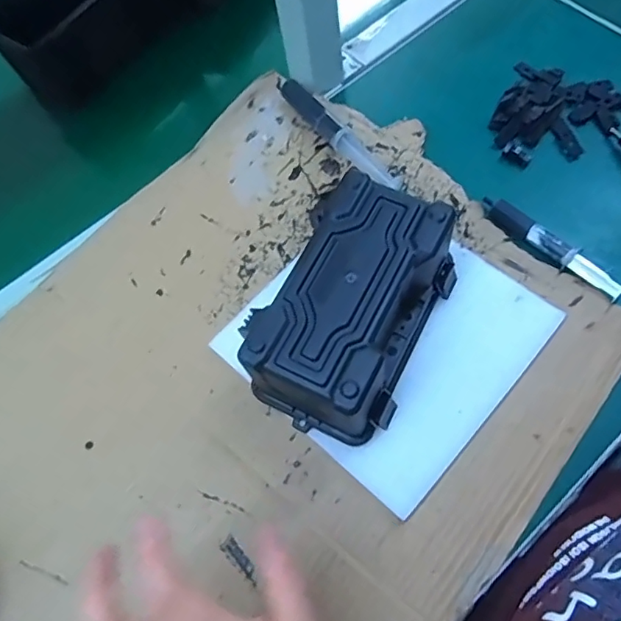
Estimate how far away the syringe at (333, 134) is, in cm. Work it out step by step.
Edge pixels: (282, 80), (396, 190)
Physical size ≈ 14.7 cm
Apparent size = √((396 − 282)² + (190 − 80)²) = 158 px
Focal length ≈ 520 px
Depth = focal length × physical size ÷ apparent size = 520 × 14.7 ÷ 158 = 48.4 cm
